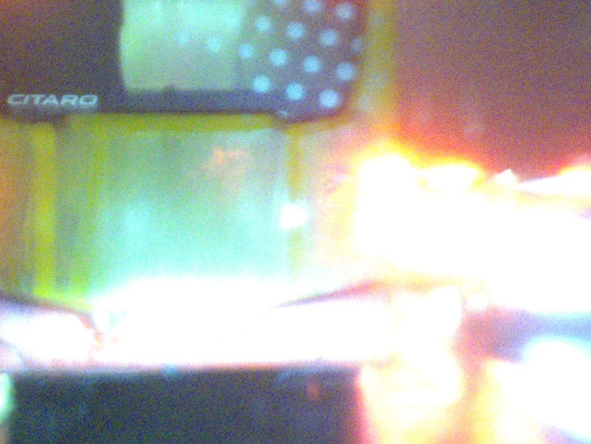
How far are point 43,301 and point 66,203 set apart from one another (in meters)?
0.53

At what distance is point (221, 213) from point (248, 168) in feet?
0.90

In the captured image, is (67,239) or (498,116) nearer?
(67,239)

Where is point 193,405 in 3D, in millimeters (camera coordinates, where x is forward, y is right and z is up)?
(10739, -541, -970)

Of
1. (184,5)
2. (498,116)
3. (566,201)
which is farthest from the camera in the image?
(498,116)

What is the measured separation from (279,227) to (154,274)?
0.71m

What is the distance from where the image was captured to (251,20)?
10.7m

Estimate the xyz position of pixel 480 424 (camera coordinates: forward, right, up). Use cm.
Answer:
(1191, 109, -118)

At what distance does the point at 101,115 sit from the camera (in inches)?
423

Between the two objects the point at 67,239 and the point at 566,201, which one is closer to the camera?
the point at 67,239

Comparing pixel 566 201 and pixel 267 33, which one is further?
pixel 566 201

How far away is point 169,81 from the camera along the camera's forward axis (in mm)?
10735

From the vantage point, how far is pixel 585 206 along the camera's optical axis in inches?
719

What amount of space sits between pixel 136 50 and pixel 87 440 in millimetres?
2151

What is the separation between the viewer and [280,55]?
1078 cm

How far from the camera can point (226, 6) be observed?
35.2 feet

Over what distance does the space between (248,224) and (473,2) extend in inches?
1902

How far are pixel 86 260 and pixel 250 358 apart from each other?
3.33 feet

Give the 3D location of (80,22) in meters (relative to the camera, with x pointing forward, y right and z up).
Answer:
(10.71, -1.14, 1.06)

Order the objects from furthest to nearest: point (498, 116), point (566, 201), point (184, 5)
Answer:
point (498, 116) → point (566, 201) → point (184, 5)

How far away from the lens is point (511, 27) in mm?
58327

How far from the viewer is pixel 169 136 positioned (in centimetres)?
1074

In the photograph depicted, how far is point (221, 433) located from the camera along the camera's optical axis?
10.8m
